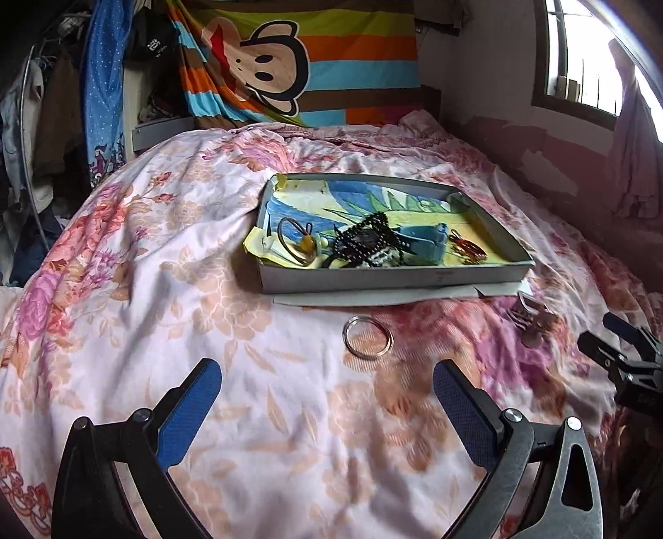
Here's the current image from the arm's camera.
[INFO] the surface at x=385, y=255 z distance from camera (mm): 278
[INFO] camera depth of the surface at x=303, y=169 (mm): 618
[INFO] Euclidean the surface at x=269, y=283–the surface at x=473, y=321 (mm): 201
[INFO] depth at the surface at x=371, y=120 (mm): 1342
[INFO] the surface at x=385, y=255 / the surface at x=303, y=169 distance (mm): 456
